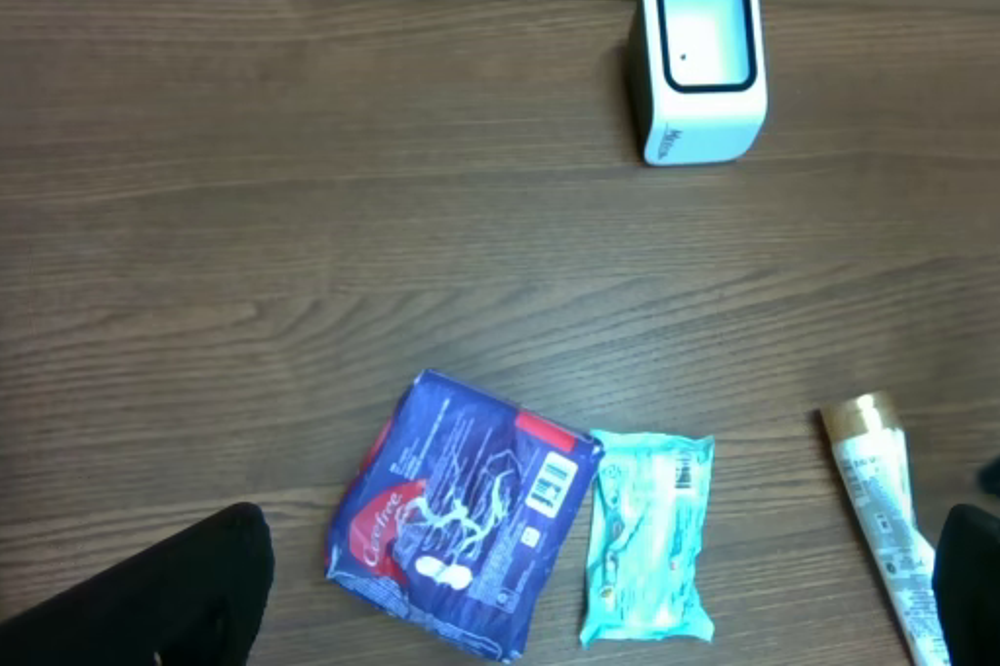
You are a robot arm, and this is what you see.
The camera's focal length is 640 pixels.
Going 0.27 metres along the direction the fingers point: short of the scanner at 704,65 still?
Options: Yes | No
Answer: Yes
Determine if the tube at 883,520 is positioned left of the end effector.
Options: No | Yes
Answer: No
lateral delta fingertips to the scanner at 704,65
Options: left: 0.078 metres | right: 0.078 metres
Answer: right: 0.078 metres
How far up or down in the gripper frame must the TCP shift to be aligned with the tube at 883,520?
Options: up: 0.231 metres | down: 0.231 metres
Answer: down: 0.231 metres
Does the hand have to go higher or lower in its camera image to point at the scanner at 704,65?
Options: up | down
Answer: up
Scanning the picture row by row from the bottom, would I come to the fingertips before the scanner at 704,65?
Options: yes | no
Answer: yes
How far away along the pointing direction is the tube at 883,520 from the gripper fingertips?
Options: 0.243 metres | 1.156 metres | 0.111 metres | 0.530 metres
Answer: 0.243 metres
